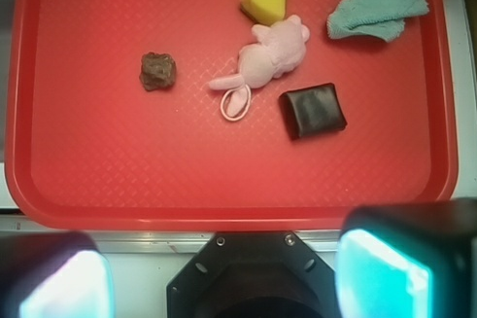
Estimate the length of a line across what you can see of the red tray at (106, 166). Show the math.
True size ≈ 40.7 cm
Edges: (11, 71), (449, 71)
Size in the image = 449 − 11 = 438 px
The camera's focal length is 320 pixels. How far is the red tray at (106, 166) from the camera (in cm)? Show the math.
Distance from the camera = focal length × true size / size in the image = 320 × 40.7 / 438 = 29.7 cm
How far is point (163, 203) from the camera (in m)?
0.29
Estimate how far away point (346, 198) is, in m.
0.29
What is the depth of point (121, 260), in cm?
29.5
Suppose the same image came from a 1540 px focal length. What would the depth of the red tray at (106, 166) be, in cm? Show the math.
Distance from the camera = focal length × true size / size in the image = 1540 × 40.7 / 438 = 143.1 cm
